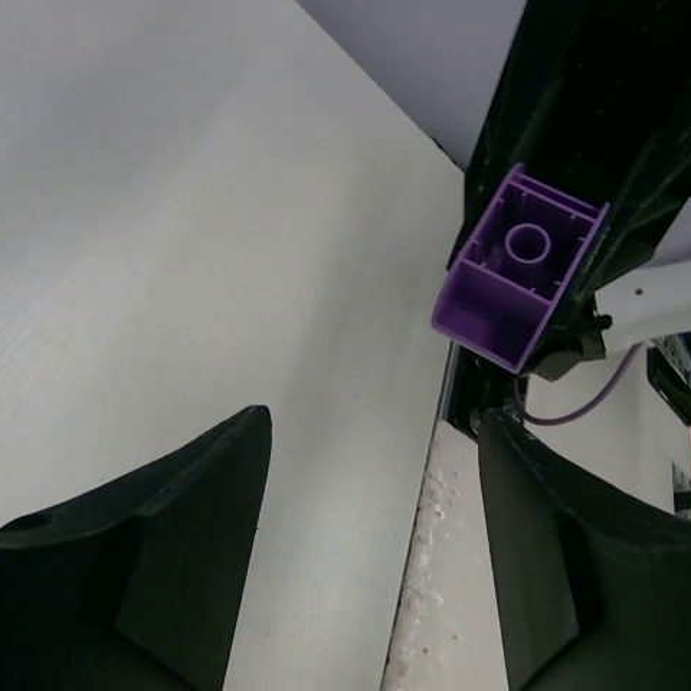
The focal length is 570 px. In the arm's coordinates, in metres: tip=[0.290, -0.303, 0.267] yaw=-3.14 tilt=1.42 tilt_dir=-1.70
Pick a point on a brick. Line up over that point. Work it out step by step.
Brick: at (520, 267)
Spot straight below the gripper: (86, 536)
Error right in the image ≈ 0.030 m
Error up in the image ≈ 0.047 m
Image right, in the arm's axes = (cos(yaw), sin(yaw)) = (cos(-3.14), sin(-3.14)) = (-1.000, -0.002)
Image up, in the arm's axes = (-sin(yaw), cos(yaw)) = (0.002, -1.000)
Move = error right · image right + error up · image up = 0.030 · (-1.000, -0.002) + 0.047 · (0.002, -1.000) = (-0.030, -0.047) m
New position = tip + move = (0.290, -0.303) + (-0.030, -0.047) = (0.260, -0.350) m
Distance to move = √((-0.030)² + (-0.047)²) = 0.056 m
Lined up before the move (within 0.02 m)? 0.056 ≥ 0.02, so no
